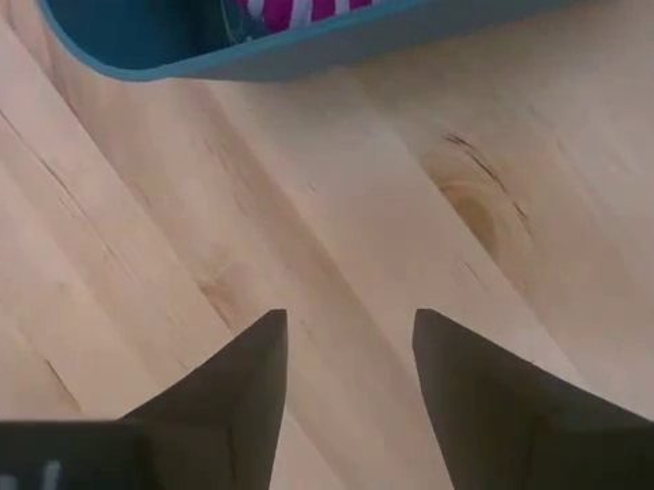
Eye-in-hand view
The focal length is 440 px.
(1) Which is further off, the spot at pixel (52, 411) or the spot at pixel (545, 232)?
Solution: spot at pixel (52, 411)
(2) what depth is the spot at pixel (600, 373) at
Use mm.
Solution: 131
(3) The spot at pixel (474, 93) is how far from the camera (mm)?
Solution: 128
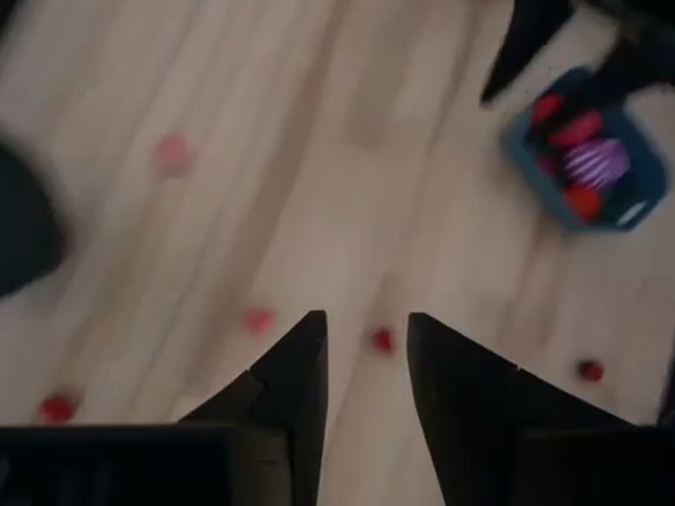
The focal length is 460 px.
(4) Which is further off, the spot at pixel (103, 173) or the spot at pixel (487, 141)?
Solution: spot at pixel (487, 141)
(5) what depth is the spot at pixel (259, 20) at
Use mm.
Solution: 435
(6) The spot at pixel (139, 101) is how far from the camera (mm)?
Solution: 400
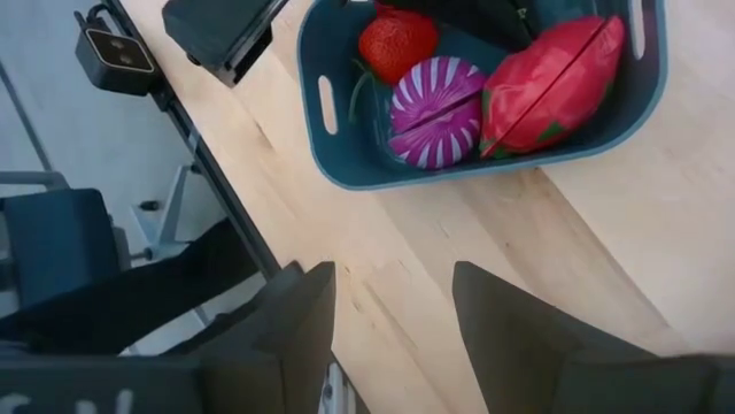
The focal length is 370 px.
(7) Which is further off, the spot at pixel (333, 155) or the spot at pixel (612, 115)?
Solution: spot at pixel (333, 155)
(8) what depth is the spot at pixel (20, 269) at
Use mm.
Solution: 1089
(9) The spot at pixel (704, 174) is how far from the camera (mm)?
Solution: 173
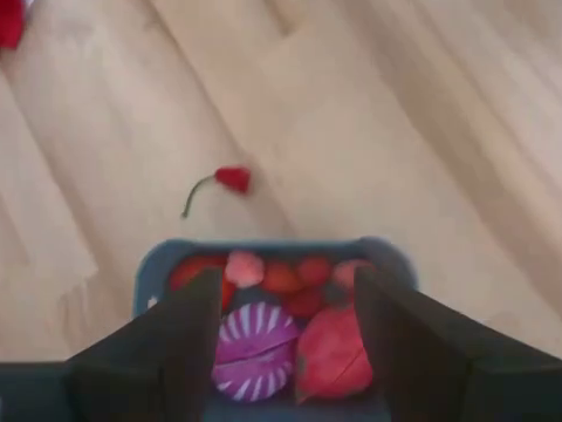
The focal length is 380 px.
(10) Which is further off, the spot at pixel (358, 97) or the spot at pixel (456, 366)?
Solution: spot at pixel (358, 97)
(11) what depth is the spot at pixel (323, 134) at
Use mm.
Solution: 276
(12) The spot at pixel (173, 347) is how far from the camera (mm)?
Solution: 61
